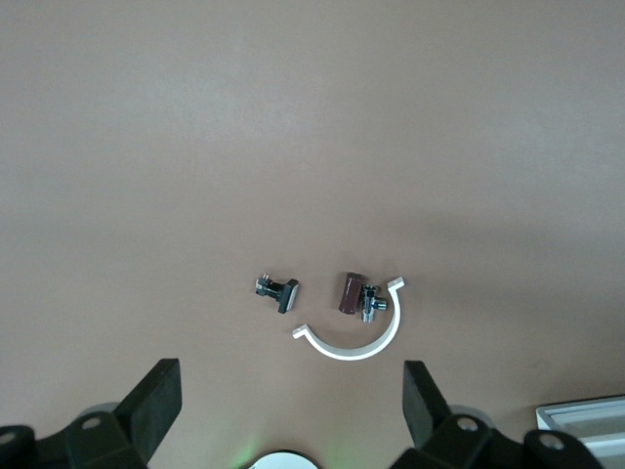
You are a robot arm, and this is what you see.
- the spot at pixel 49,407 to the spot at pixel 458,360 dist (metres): 0.751
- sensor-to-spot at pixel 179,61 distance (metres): 0.562
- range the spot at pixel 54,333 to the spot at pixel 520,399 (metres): 0.823
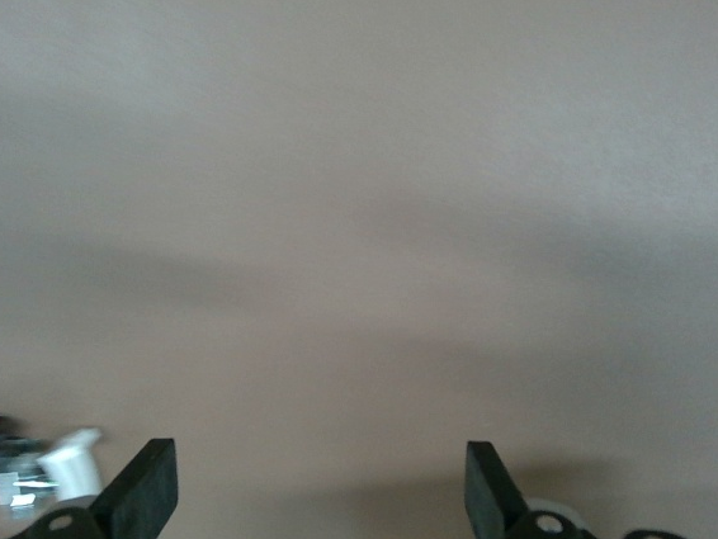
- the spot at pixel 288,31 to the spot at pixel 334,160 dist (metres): 0.080
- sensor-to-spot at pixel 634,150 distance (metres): 0.319
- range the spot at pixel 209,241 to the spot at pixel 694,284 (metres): 0.334
